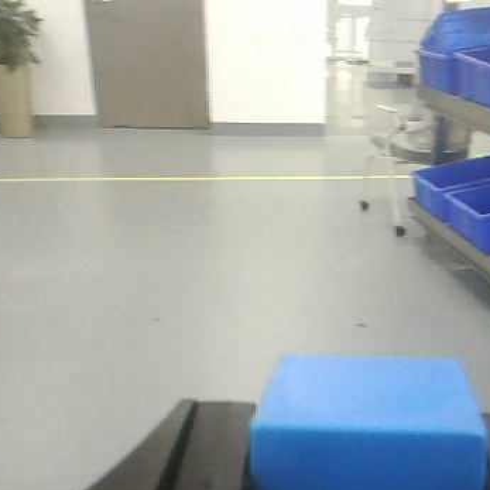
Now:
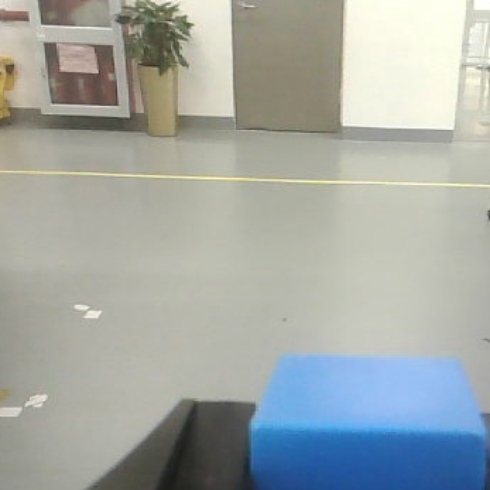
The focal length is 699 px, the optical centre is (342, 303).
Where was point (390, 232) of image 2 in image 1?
[264, 226]
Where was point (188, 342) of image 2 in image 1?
[55, 350]
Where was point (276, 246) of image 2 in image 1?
[146, 246]
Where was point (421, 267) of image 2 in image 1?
[296, 259]
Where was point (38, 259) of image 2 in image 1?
out of view
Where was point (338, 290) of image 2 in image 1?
[213, 286]
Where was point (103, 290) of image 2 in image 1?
out of view
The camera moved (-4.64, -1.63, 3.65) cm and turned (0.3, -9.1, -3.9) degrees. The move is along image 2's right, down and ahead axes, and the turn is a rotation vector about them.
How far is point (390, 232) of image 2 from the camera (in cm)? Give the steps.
Match in image 1: (264, 226)
Lens distortion: small
With the camera's turn undone = (264, 226) rotated by (-0.3, 9.1, 3.9) degrees = (381, 229)
Shift in x = 381 - 390 = -9 px, too small to triangulate
Depth ≈ 349.7 cm
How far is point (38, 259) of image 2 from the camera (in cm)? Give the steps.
Match in image 1: out of view, so can't triangulate
Depth ≈ 300.5 cm
